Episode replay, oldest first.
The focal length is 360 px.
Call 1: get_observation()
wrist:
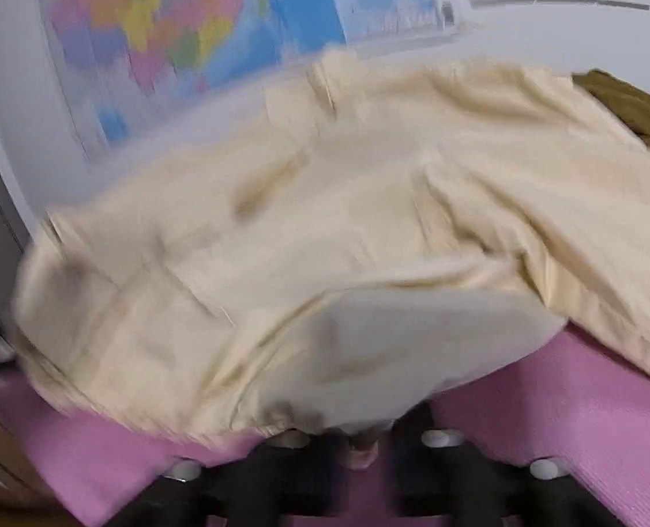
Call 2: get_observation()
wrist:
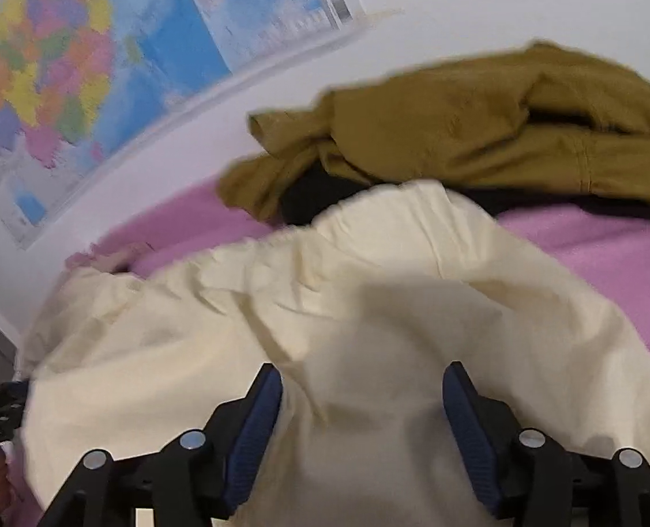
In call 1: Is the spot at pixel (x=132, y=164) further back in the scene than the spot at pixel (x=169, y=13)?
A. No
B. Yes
B.
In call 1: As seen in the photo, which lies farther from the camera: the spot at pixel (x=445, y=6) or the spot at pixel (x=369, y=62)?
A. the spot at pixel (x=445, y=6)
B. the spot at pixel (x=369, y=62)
B.
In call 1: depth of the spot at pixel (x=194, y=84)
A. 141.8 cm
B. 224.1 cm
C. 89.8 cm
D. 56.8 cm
D.
